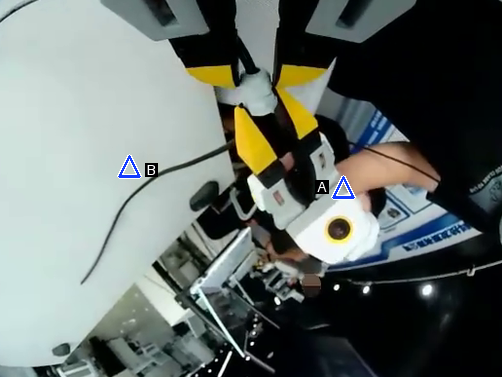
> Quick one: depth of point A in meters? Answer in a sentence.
It's 0.19 meters away.
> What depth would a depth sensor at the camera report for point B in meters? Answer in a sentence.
Its depth is about 0.29 meters.
